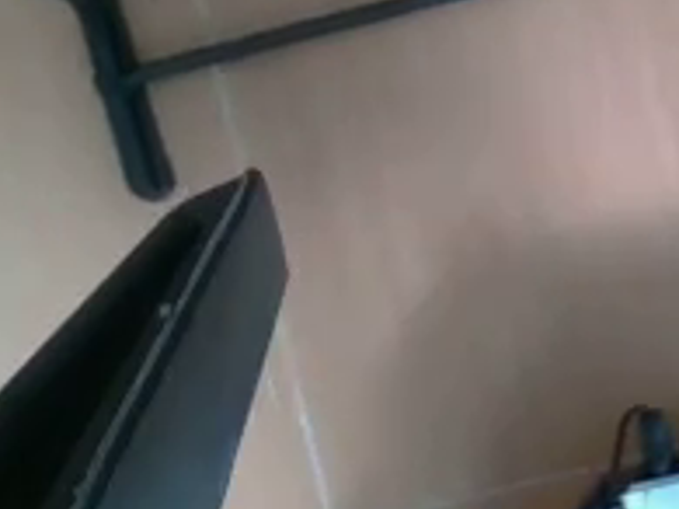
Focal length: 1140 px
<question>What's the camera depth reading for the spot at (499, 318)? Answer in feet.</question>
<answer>3.9 feet.</answer>
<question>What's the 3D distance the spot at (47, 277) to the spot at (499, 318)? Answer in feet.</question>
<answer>1.5 feet.</answer>
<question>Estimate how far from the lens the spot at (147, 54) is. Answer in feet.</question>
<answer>4.1 feet.</answer>
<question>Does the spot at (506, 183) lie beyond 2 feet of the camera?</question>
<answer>Yes.</answer>
